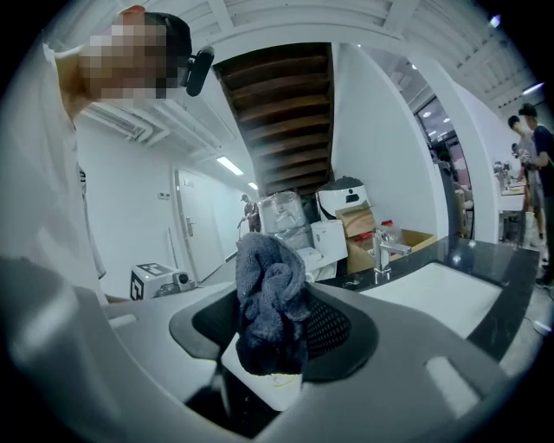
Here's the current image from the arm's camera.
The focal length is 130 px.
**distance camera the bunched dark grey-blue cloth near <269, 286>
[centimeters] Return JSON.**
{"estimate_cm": 7.3}

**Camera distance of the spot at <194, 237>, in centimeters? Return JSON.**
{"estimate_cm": 204.8}

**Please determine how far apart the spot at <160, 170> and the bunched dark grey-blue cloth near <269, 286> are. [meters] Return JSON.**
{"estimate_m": 2.396}

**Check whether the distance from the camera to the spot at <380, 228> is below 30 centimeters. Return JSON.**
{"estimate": false}

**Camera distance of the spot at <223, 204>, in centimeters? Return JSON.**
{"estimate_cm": 329.8}

